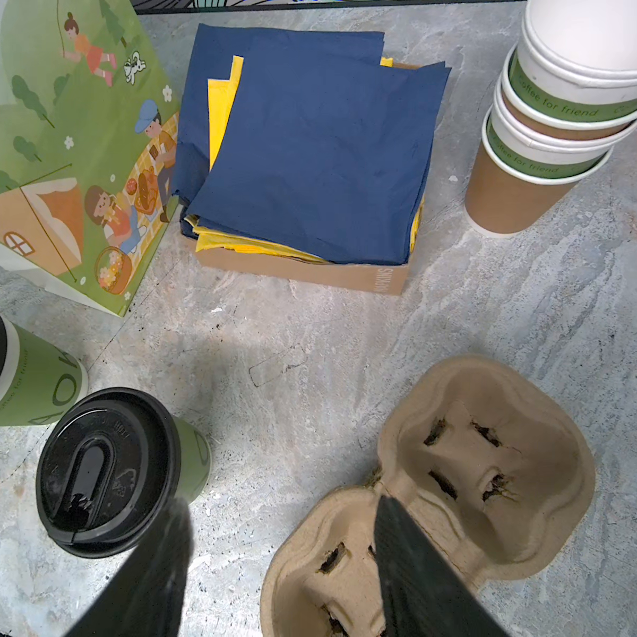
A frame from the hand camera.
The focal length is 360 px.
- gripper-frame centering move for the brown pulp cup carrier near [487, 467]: 0.144 meters right, 0.113 meters down
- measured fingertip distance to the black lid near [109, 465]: 0.146 meters
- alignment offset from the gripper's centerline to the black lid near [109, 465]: 0.095 meters left, 0.075 meters down
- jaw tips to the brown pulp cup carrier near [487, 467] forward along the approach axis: 0.113 meters
